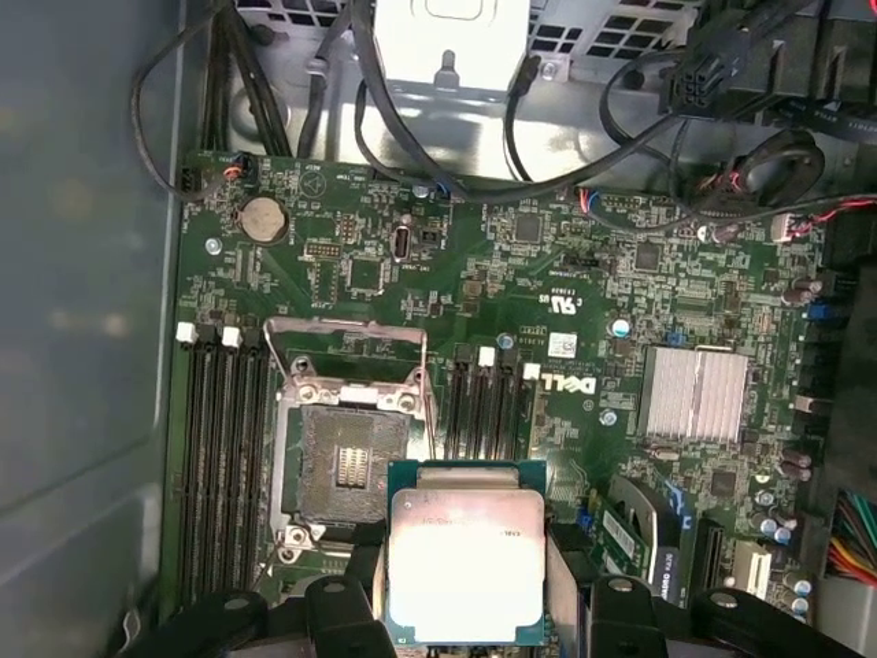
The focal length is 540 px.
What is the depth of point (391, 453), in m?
0.26
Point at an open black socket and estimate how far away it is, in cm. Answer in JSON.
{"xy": [341, 459], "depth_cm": 26.2}
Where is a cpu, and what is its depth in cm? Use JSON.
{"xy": [462, 562], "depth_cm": 14.4}
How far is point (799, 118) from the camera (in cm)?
19.0
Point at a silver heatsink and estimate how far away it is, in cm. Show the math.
Location: (695, 395)
Edge pixels: (642, 389), (743, 399)
Span in the image = √((743 − 642)² + (399 − 389)²) = 101 px
Real span ≈ 4.7 cm
Depth = focal length × real span / span in the image = 540 × 4.7 / 101 = 25.1 cm
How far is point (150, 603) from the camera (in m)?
0.26
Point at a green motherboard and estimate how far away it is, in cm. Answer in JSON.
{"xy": [548, 302], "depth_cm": 26.0}
